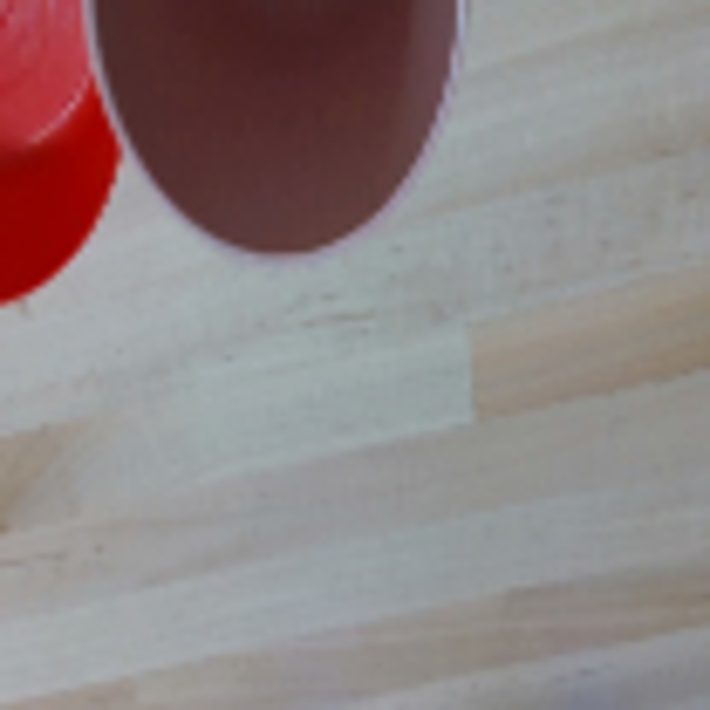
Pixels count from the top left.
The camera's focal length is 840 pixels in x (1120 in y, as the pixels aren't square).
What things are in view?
A light wooden surface, a brown rounded shape with a pale rim, and a red rounded object.
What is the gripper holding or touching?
No gripper can be clearly made out, so nothing can be seen being held or touched.
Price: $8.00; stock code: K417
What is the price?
$8.00
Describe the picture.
A blurry close-up shows a pale wooden surface with a dark brown rounded shape with a thin pale rim at the top and a bright red rounded object at the upper left.
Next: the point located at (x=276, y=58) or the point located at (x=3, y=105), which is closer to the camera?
The point located at (x=276, y=58)
